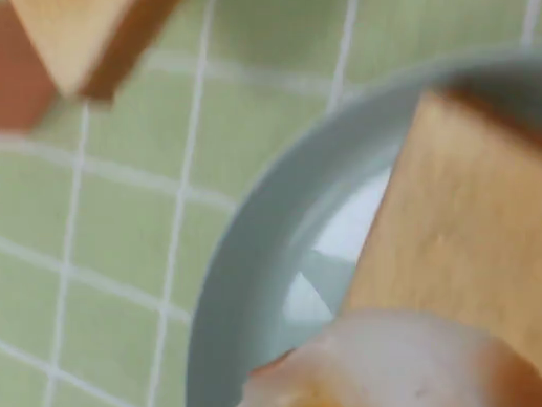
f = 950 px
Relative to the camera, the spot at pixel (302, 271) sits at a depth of 272 mm.
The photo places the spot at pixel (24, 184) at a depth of 350 mm.
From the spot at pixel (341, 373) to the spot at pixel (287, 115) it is 157 mm.
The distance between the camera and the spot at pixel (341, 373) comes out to 129 mm.
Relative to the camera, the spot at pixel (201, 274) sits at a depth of 298 mm.
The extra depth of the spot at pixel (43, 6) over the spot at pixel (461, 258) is 44 mm.
